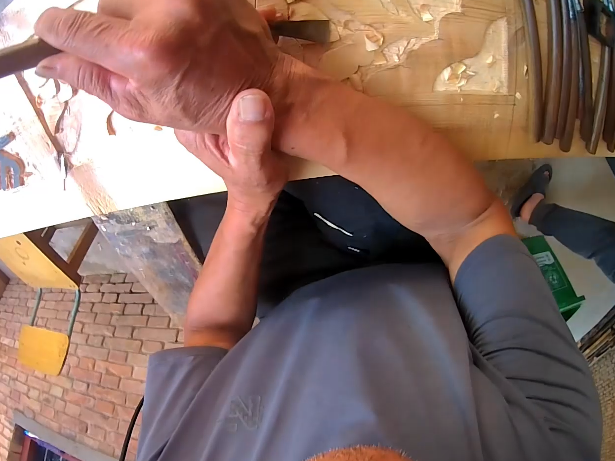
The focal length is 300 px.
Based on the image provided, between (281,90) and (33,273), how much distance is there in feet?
4.08

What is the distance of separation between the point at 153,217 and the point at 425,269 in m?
0.36

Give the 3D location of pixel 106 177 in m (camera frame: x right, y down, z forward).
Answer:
(-0.228, -0.063, 0.290)

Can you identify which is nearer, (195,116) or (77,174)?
(195,116)

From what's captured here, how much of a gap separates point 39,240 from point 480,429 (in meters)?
1.14

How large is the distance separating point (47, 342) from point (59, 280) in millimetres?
247

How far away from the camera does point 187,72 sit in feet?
0.36

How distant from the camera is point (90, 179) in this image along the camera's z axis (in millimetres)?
288

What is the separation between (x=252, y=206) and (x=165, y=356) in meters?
0.21

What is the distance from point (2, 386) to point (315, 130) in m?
2.24

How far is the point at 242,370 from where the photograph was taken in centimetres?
26.3

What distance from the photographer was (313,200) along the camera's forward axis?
39.0cm

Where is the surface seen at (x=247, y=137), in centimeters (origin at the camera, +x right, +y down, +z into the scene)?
(-3.0, -4.9, 15.2)

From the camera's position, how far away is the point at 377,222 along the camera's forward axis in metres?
0.36

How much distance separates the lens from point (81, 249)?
2.834 ft

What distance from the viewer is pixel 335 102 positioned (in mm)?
180

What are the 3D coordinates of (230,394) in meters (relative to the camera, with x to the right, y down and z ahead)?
(-0.064, 0.149, 0.239)

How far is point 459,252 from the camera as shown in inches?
10.01

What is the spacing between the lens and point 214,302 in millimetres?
329
